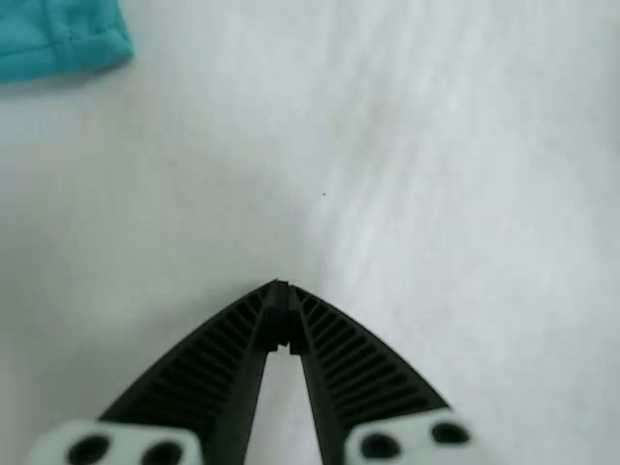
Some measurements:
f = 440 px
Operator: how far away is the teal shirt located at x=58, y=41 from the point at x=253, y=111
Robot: 56mm.
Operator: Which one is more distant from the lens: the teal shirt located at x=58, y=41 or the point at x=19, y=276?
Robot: The point at x=19, y=276.
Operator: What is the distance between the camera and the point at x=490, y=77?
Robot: 120mm.
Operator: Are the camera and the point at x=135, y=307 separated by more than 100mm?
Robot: Yes.
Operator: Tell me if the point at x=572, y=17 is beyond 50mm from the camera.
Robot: Yes.
